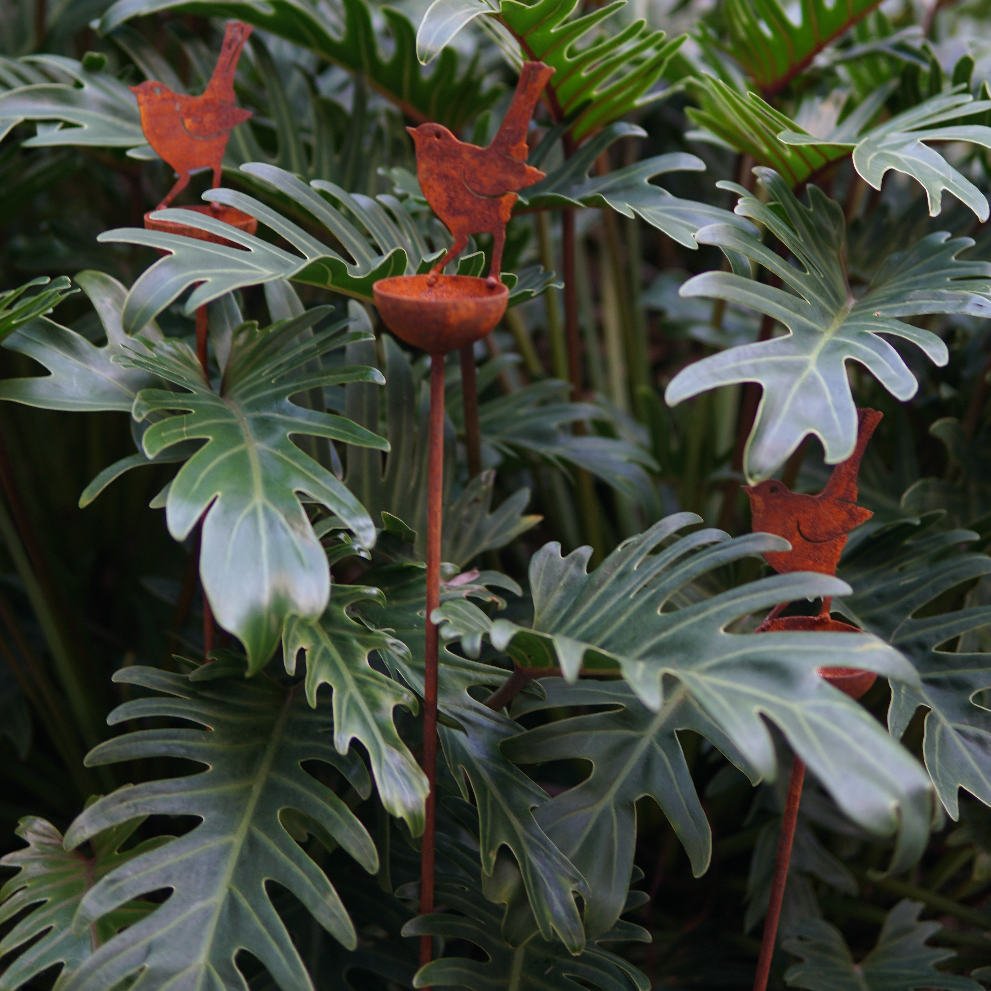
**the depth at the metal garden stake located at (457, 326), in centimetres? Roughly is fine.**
around 77 centimetres

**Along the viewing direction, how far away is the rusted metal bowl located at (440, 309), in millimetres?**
around 758 millimetres

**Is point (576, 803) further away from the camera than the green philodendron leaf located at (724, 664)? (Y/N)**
Y

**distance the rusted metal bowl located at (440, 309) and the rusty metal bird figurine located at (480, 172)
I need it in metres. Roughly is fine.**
around 0.11 metres

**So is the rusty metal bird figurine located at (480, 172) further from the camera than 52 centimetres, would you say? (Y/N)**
Y

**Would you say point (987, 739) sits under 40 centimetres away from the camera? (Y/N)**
N

